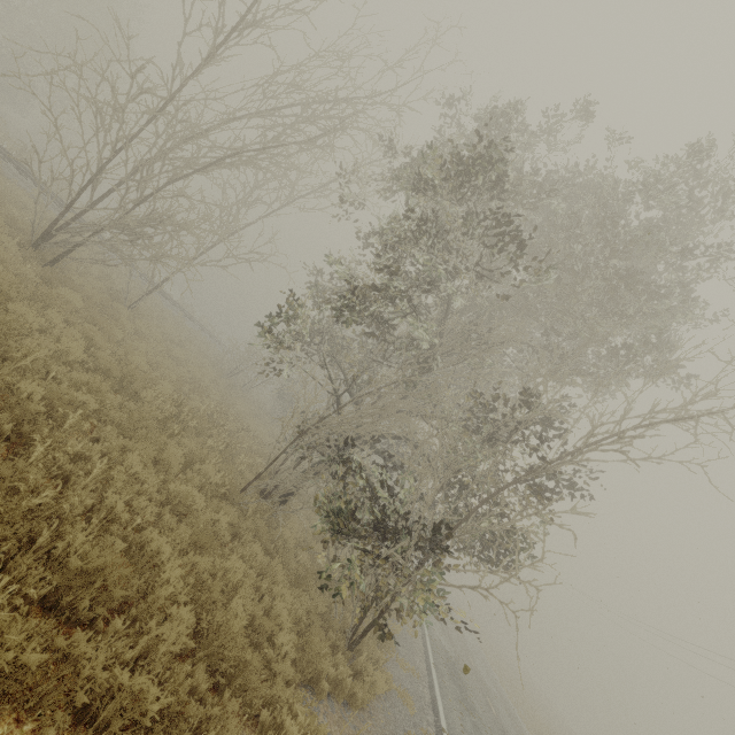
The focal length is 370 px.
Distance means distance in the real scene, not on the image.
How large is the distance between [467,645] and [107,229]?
29101 millimetres

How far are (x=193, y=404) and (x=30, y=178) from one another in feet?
52.1

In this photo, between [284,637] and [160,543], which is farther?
[284,637]

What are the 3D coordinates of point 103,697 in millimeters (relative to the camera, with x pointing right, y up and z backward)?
(-2425, -3037, -3381)

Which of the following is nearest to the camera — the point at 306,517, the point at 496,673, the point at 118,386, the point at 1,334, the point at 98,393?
the point at 1,334

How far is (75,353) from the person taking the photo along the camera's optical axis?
764 cm

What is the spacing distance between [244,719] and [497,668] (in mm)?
33097

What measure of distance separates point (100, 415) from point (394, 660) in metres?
10.4

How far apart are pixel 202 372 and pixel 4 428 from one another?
545 inches

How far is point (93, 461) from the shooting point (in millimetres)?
5820

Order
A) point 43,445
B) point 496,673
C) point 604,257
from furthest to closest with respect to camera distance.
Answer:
point 496,673 > point 604,257 > point 43,445

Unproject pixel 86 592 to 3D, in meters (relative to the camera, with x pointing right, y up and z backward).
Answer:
(-2.90, -2.32, -3.79)

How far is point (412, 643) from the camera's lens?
45.9ft

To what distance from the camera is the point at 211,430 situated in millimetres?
11836

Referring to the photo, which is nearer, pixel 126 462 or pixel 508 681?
pixel 126 462

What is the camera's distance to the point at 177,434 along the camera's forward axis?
341 inches

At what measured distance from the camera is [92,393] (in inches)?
282

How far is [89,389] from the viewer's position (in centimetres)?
721

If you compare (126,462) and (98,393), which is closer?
(126,462)

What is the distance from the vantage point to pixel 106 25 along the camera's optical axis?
104 feet

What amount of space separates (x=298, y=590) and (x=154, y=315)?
17644 millimetres

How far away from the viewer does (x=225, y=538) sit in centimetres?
759
